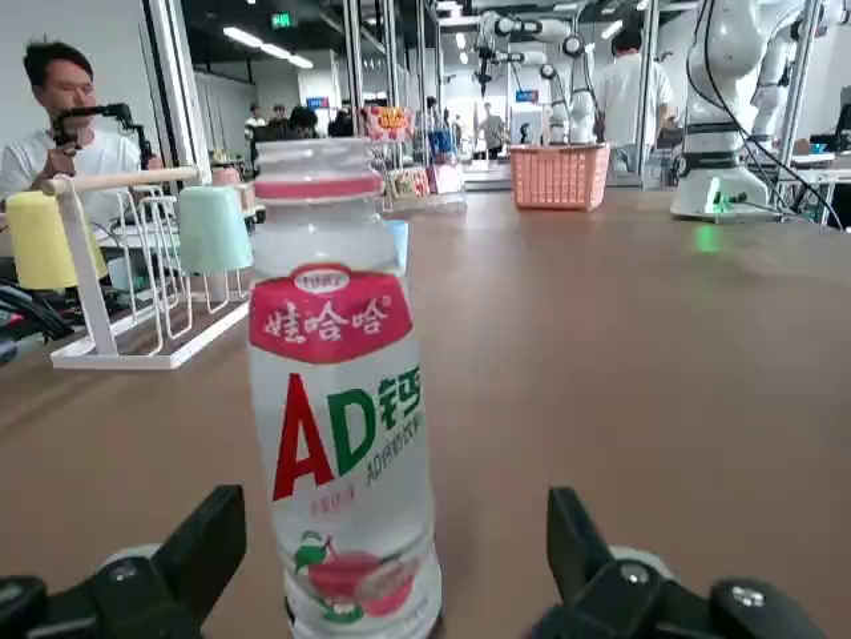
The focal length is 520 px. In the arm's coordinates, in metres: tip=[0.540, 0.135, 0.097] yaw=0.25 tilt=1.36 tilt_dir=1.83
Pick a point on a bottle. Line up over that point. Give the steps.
Bottle: at (333, 340)
Spot straight below the gripper: below the picture
Gap right in the picture ≈ -0.017 m
Gap up in the picture ≈ 0.011 m
Picture right, in the arm's axes = (cos(yaw), sin(yaw)) = (cos(0.25), sin(0.25)) = (0.969, 0.247)
Picture up, in the arm's axes = (-sin(yaw), cos(yaw)) = (-0.247, 0.969)
Move = gap right · picture right + gap up · picture up = -0.017 · (0.969, 0.247) + 0.011 · (-0.247, 0.969) = (-0.019, 0.006) m
New position = tip + move = (0.540, 0.135) + (-0.019, 0.006) = (0.521, 0.141) m
Distance to move = √((-0.019)² + 0.006²) = 0.01992 m
Already lined up (within 0.02 m)? 0.01992 < 0.02, so yes
